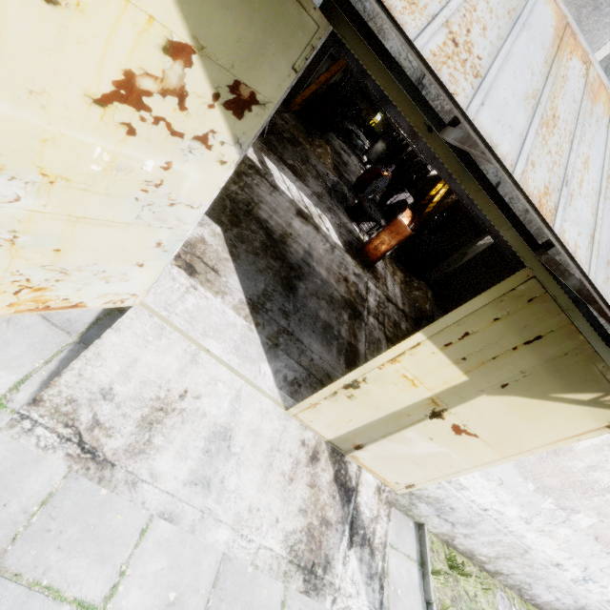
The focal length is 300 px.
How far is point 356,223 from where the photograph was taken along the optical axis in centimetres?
1460

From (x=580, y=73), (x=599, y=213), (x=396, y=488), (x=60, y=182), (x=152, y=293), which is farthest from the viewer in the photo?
(x=396, y=488)

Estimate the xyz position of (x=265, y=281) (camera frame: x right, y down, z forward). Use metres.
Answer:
(-0.88, -0.52, 6.78)

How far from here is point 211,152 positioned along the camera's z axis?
274 centimetres

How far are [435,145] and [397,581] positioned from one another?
6.54m

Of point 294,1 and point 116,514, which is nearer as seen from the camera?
point 294,1

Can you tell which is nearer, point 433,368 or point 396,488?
point 433,368

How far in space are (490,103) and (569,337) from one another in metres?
3.25

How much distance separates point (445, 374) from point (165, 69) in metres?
4.18

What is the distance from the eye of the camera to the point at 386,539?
5160mm

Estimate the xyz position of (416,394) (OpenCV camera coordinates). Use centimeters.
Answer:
(157, 125, 427)

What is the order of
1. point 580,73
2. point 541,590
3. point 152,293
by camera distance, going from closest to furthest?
point 580,73, point 152,293, point 541,590

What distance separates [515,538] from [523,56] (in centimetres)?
779

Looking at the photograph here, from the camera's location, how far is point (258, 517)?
13.4 feet

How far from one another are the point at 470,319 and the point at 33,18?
4120mm

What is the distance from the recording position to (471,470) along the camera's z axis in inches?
195

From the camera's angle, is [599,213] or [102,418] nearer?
[599,213]

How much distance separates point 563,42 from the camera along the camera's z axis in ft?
6.24

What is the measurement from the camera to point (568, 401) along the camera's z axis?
3859mm

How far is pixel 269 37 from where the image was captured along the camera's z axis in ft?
7.11

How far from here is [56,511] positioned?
293 cm

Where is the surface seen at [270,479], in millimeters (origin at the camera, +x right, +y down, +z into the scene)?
(-501, 2518, 4391)

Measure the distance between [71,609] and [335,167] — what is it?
20.2m
